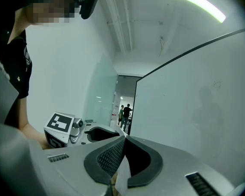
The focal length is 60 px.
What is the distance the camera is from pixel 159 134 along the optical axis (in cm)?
35.7

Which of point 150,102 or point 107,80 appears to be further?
point 107,80

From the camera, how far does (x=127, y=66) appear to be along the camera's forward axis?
6.742ft

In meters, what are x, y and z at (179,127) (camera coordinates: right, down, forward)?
(0.302, 0.152, 0.252)

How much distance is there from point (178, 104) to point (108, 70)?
161.9 cm

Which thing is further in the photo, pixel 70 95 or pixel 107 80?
pixel 107 80

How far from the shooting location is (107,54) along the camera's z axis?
68.38 inches

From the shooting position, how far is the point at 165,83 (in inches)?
16.58

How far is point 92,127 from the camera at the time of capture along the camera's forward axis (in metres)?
0.179

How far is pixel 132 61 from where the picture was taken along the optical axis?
2.086 m

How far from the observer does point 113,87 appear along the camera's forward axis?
71.96 inches

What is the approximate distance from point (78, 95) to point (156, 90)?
43.30 inches

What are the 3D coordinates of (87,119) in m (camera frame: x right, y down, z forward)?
(-0.605, 0.367, 1.004)

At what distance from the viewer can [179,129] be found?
24.7 cm

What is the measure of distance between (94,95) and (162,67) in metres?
1.173

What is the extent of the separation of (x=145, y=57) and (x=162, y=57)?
641 mm

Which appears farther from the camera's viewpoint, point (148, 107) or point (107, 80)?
point (107, 80)
